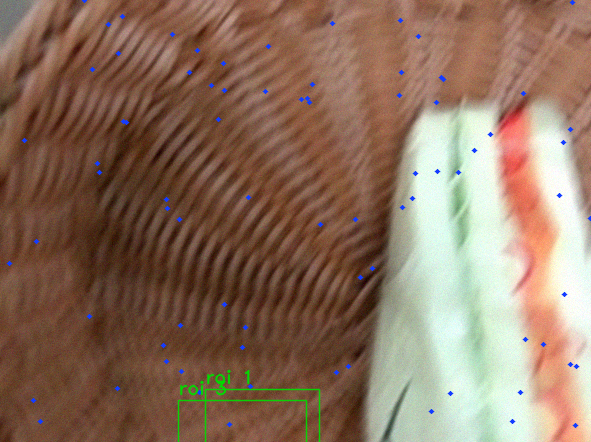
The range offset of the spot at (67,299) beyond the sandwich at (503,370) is eight centimetres.
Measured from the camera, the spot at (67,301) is thirty centimetres away.
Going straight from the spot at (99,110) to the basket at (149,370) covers nine centimetres.
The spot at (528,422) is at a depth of twenty-one centimetres.
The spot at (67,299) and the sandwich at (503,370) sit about fifteen centimetres from each other.
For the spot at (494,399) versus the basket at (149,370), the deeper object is the basket at (149,370).
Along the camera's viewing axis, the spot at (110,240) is thirty-one centimetres out.
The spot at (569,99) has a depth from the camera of twenty-nine centimetres.
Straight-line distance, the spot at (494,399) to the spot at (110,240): fifteen centimetres.
